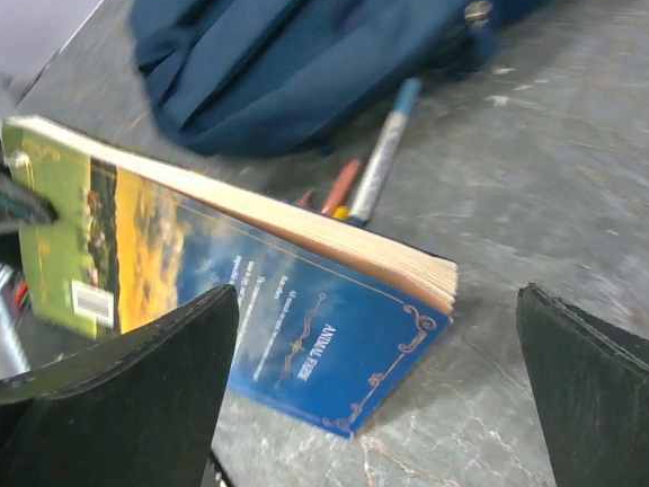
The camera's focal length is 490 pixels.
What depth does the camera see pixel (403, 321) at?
9 inches

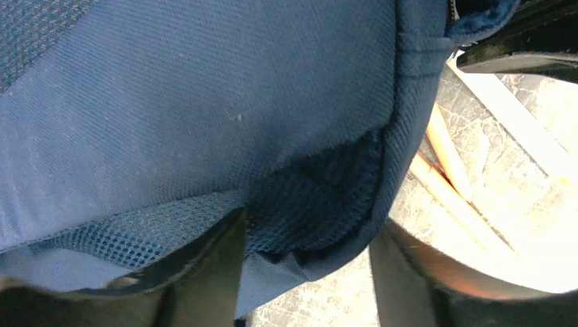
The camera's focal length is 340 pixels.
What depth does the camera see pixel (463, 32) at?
3 inches

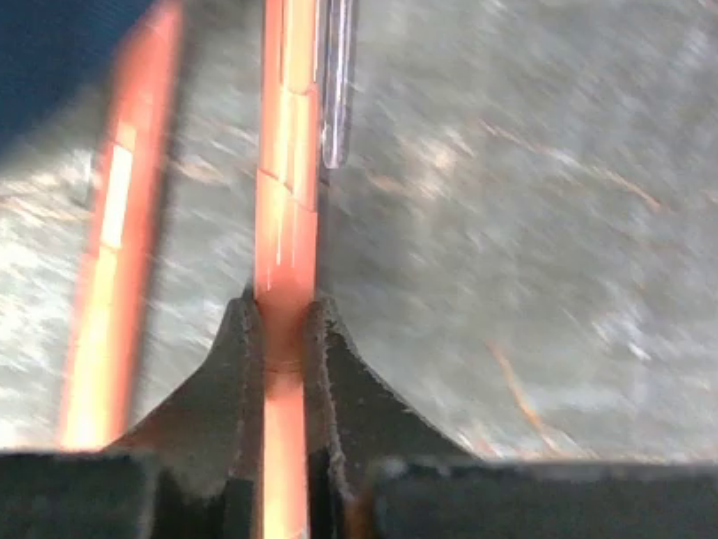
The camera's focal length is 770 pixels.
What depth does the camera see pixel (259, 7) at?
5 inches

